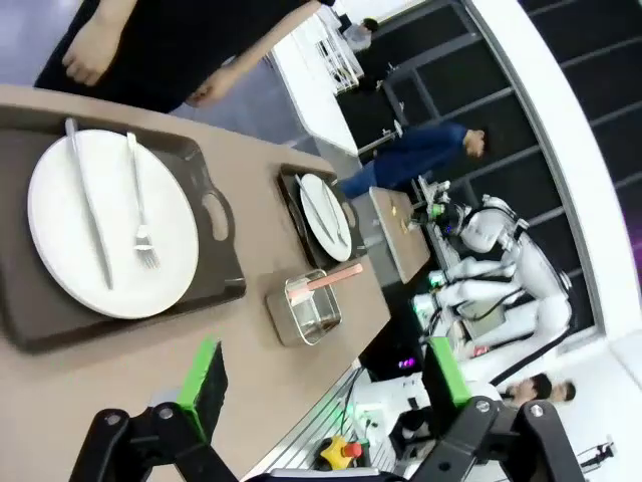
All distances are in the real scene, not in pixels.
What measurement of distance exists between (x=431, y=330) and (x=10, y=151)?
2.25 m

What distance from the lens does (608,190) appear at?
3.05 m

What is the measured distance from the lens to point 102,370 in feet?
1.10

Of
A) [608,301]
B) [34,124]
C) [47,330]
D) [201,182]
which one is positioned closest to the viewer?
[47,330]

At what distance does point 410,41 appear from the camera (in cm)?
386.0

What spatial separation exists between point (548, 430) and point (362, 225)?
2.02 metres

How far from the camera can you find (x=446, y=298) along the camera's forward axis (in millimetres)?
2055

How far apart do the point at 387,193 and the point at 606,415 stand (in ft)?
8.82

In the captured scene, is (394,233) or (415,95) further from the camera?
(415,95)

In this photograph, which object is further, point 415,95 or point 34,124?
point 415,95

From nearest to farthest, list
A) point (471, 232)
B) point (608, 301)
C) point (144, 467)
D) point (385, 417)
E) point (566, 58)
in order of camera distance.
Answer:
1. point (144, 467)
2. point (385, 417)
3. point (471, 232)
4. point (566, 58)
5. point (608, 301)

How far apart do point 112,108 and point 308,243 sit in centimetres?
51.8

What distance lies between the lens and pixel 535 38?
9.941 feet

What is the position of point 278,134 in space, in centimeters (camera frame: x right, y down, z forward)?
(-36.2, -99.7, 310.8)

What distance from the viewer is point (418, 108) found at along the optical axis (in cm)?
403.7

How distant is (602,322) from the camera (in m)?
3.31

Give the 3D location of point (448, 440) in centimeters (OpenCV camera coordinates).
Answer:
(3.4, 5.0, 8.1)

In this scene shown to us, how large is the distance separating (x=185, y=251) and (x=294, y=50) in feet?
4.34

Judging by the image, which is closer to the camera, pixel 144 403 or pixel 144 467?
pixel 144 467

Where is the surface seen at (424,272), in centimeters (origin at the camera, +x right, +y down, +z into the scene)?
(79.6, 19.4, 267.0)

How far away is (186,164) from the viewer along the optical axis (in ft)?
1.94

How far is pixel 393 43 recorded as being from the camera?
3949mm

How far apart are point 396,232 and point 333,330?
1481 mm
